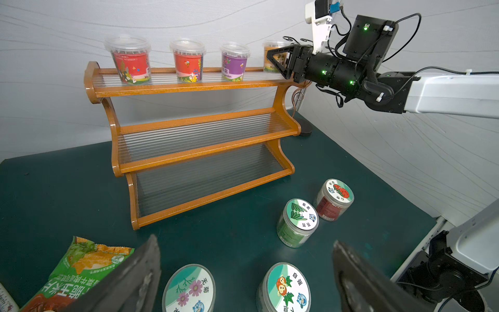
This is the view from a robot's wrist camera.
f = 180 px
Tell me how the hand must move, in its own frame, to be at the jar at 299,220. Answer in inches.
The fingertips will meet the jar at 299,220 after a gripper-frame move of 4.8 in to the right, 9.1 in down and 9.2 in forward.
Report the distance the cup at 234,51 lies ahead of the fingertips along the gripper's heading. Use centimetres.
The cup at 234,51: 35.5 cm.
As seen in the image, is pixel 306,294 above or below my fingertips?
Pixel 306,294 appears below the fingertips in the image.
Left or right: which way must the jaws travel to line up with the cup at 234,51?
Left, as far as I can tell.
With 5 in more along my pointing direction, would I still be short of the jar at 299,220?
yes
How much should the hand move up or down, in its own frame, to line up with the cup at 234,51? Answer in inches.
The gripper's vertical error to the cup at 234,51, expressed in its own frame, is 3.8 in up.
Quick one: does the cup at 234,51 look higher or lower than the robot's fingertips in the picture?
The cup at 234,51 is higher in the picture.
